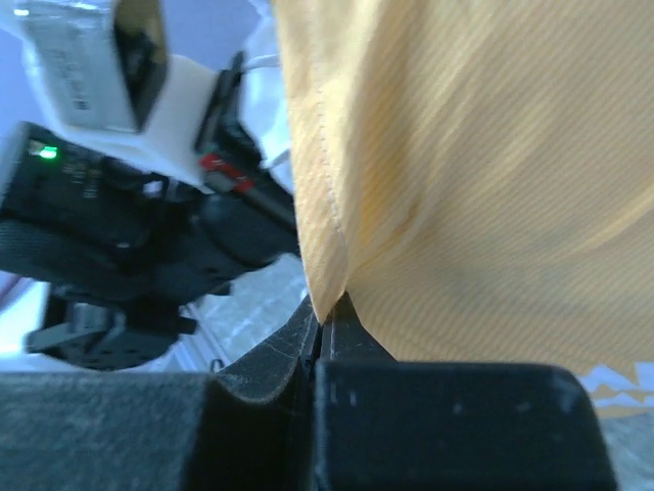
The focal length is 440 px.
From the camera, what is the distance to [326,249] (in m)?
0.12

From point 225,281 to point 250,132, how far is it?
101 millimetres

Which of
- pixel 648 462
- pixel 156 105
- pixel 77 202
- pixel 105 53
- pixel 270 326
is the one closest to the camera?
pixel 105 53

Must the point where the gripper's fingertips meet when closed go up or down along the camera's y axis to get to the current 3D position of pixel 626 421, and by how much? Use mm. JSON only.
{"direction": "down", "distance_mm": 134}

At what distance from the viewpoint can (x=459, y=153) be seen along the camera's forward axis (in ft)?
0.46

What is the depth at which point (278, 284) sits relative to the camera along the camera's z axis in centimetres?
72.2

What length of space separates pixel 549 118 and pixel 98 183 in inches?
6.92

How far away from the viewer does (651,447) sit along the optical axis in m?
0.35

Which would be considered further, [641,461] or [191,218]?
[641,461]

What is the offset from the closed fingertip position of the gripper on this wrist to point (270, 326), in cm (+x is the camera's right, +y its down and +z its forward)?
(-8.9, 10.9, 55.3)

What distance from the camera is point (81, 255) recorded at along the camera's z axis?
199 mm

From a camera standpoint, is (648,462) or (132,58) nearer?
(132,58)

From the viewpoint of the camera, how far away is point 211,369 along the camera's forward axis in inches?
29.73

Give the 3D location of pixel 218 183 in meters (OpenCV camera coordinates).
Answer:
(-0.043, -0.024, 0.176)

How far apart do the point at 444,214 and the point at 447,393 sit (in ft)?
0.40

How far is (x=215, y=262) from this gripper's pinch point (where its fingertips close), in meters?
0.09

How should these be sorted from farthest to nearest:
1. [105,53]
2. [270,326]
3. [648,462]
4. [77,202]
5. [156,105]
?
1. [270,326]
2. [648,462]
3. [77,202]
4. [156,105]
5. [105,53]

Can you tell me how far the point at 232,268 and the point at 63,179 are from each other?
0.08 m

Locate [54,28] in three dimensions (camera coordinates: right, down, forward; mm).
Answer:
(-77, -62, 128)

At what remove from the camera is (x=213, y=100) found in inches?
6.87

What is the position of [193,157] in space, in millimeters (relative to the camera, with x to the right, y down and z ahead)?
(-51, -34, 171)

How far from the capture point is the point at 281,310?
0.70 m

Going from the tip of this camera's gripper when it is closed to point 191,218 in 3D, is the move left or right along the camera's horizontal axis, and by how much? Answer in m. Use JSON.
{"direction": "left", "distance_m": 0.064}

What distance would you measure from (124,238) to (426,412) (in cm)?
19.7

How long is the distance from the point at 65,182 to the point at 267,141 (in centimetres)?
8.7

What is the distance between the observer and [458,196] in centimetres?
14.6
